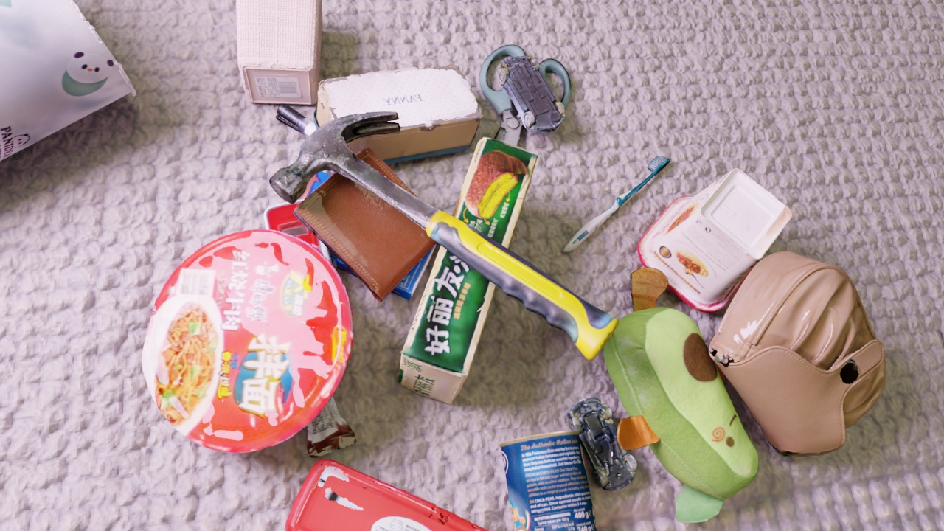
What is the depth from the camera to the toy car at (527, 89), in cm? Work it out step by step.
Edge pixels: (504, 59), (554, 129)
True size across the line of sight ≈ 10.0 cm
Size in pixels = √((554 - 504)² + (129 - 59)²) = 86 px
Focal length ≈ 680 px
Distance from the camera = focal length · true size / size in pixels = 680 · 10.0 / 86 = 79.1 cm
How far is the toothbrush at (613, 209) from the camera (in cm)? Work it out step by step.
Edge pixels: (565, 252), (664, 157)
True size across the line of sight ≈ 15.9 cm
Size in pixels = √((664 - 565)² + (252 - 157)²) = 137 px
Distance from the camera = focal length · true size / size in pixels = 680 · 15.9 / 137 = 78.9 cm
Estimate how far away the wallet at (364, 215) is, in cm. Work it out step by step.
Edge pixels: (331, 175), (418, 264)
True size across the line of sight ≈ 12.2 cm
Size in pixels = √((418 - 331)² + (264 - 175)²) = 124 px
Distance from the camera = focal length · true size / size in pixels = 680 · 12.2 / 124 = 66.9 cm
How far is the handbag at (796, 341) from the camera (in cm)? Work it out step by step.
Edge pixels: (752, 267), (856, 422)
True size across the line of sight ≈ 18.1 cm
Size in pixels = √((856 - 752)² + (422 - 267)²) = 187 px
Distance from the camera = focal length · true size / size in pixels = 680 · 18.1 / 187 = 65.8 cm
